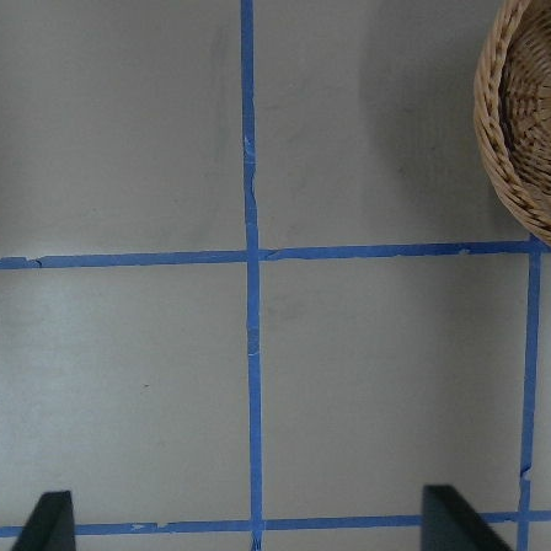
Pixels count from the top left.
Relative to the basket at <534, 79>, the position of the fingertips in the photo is lower.
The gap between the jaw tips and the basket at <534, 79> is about 44.1 centimetres.
